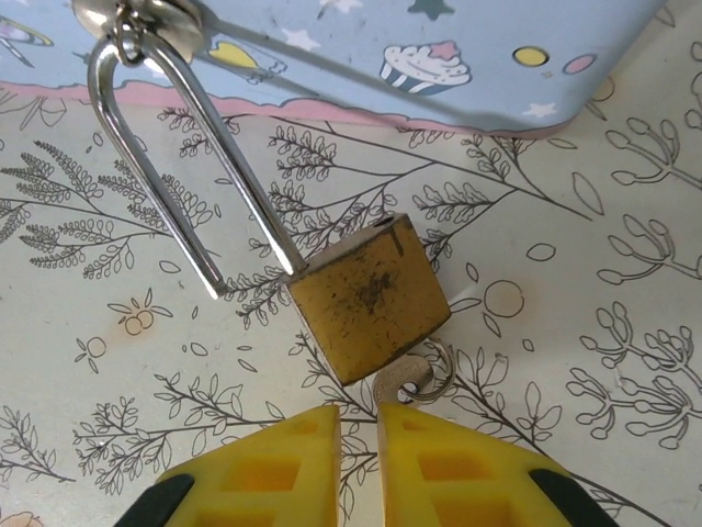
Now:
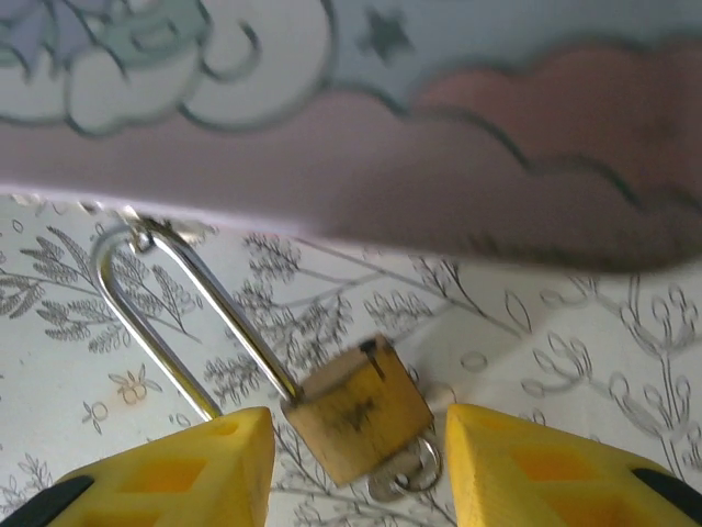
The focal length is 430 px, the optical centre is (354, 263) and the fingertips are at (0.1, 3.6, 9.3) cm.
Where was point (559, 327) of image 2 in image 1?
[636, 209]
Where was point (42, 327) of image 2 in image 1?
[26, 255]
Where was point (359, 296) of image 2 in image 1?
[406, 191]
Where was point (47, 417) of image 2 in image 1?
[32, 360]
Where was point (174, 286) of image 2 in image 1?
[188, 195]
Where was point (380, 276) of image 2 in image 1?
[429, 167]
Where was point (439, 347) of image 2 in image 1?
[500, 238]
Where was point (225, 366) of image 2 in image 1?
[249, 281]
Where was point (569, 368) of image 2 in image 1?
[650, 251]
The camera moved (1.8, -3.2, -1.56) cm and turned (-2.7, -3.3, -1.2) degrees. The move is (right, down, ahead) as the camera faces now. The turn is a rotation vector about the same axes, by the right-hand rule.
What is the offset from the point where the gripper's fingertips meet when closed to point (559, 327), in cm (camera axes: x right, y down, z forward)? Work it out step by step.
Same point in image 1: (636, 209)
Lens distortion: small
With the camera's turn undone = (636, 209) rotated by (2.7, 3.3, 1.2) degrees = (676, 192)
Shift in y = 192 − 327 = -135 px
Pixels from centre = 192 − 263 = -71 px
Depth = (focal length × move down − pixels from centre × move ahead) / shift = (430 × (-3.2) − (-71) × (-1.56)) / (-135) = (-1376 − 110.76) / (-135) = -1486.76 / (-135) = 11.0 cm
Right of the camera = (x − centre x) × depth / focal length = (559 − 354) × 11.0 / 430 = 5.2 cm
Down from the camera = (y − centre y) × depth / focal length = (327 − 263) × 11.0 / 430 = 1.6 cm
From the fingertips = (right, down, depth) − fingertips = (5.2, 1.6, 11.0) − (0.1, 3.6, 9.3) = (5.1, -2.0, 1.7) cm
Between the fingers? no
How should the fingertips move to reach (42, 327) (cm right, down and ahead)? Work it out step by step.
Same point in image 1: (26, 255)
Lens distortion: small
With the camera's turn undone = (26, 255) rotated by (2.7, 3.3, 1.2) degrees = (63, 229)
Shift in y = 229 − 327 = -98 px
Pixels from centre = 229 − 263 = -34 px
Depth = (focal length × move down − pixels from centre × move ahead) / shift = (430 × (-3.2) − (-34) × (-1.56)) / (-98) = (-1376 − 53.04) / (-98) = -1429.04 / (-98) = 14.6 cm
Right of the camera ≈ -10.8 cm
Down from the camera ≈ 2.2 cm
From the fingertips = (right, down, depth) − fingertips = (-10.8, 2.2, 14.6) − (0.1, 3.6, 9.3) = (-10.9, -1.4, 5.3) cm
Between the fingers? no
